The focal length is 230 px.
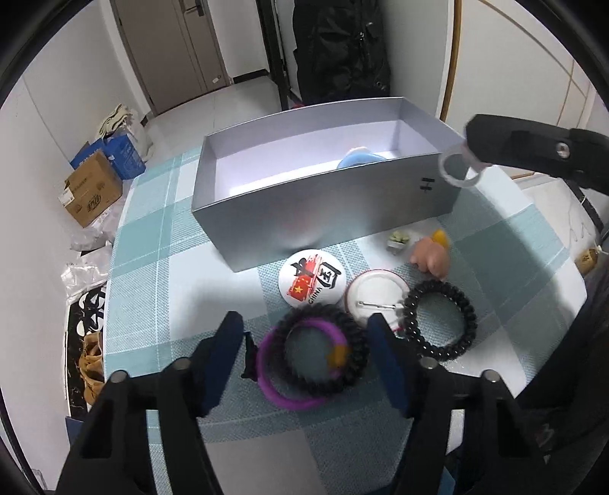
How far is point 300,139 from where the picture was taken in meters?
0.19

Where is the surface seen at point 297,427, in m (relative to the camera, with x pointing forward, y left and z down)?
(0.103, 0.003, 0.090)

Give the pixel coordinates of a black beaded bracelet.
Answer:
[440,320]

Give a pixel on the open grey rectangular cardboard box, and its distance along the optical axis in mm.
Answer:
(324, 205), 129 mm

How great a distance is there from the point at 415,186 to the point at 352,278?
7.3cm

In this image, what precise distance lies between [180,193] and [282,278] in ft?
0.54

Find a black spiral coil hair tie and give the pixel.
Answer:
(354, 350)

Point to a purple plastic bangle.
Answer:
(274, 384)

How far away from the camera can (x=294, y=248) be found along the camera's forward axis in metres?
0.15

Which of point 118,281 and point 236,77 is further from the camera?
point 236,77

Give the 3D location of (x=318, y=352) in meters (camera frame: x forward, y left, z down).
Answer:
(0.126, -0.008, 0.052)

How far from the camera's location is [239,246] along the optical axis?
0.14m

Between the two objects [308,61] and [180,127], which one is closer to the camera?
[308,61]

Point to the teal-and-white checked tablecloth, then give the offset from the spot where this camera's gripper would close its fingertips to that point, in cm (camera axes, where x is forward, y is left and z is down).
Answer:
(152, 266), offset (4.3, 13.1, -2.9)

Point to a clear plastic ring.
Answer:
[461,169]

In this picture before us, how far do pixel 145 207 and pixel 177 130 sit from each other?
5.239ft

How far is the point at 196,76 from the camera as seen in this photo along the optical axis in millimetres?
1578

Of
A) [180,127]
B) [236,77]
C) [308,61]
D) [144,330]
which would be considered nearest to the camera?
[144,330]

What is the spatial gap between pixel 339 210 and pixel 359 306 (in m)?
0.06

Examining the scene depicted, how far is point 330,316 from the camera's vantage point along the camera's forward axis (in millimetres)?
124

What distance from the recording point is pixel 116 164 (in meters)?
0.80

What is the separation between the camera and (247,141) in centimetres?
17.6

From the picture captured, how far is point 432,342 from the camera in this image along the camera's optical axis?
0.12 meters
